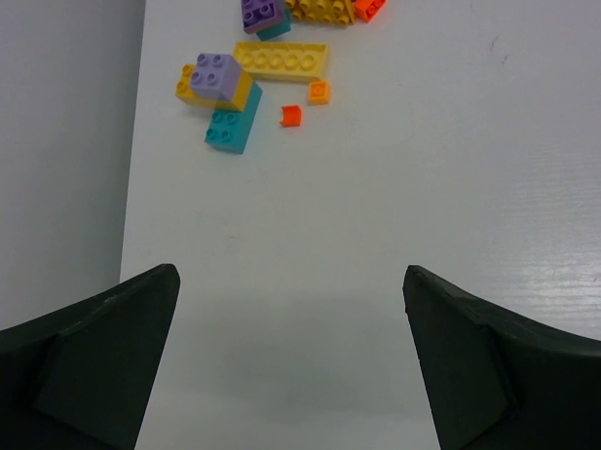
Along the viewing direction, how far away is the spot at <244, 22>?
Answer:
33.1 centimetres
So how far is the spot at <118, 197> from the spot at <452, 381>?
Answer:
42.6 centimetres
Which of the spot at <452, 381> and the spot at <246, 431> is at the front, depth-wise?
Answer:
the spot at <452, 381>
